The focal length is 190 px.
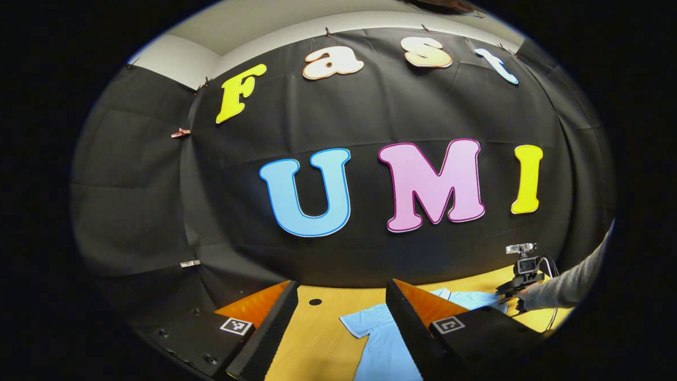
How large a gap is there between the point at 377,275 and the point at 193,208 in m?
0.874

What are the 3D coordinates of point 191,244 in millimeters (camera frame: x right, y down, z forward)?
(-674, 262, 600)

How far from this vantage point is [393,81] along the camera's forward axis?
21.17 inches

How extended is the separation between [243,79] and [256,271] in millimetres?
1067

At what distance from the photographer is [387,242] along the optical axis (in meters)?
0.600

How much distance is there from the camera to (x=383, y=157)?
55.6 centimetres

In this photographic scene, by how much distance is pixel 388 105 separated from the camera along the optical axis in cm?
54.5

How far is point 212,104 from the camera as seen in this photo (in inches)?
27.14

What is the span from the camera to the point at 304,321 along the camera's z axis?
45.2 cm

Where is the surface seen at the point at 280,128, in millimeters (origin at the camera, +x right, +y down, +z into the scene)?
(-218, -268, 627)

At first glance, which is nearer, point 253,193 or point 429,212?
point 429,212

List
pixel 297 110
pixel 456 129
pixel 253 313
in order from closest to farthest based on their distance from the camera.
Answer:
pixel 253 313, pixel 456 129, pixel 297 110

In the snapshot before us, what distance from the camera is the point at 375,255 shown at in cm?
62.0

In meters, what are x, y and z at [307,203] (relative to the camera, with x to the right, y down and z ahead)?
(-0.112, 0.052, 0.641)

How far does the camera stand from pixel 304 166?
621 mm

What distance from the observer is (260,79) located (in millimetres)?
641

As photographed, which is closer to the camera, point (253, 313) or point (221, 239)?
point (253, 313)

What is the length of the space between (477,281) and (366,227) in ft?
1.830

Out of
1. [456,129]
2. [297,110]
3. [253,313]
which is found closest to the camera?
[253,313]

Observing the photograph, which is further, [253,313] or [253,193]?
[253,193]

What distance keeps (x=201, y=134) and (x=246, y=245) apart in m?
0.666

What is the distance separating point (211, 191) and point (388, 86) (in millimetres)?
888

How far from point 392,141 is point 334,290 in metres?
0.690
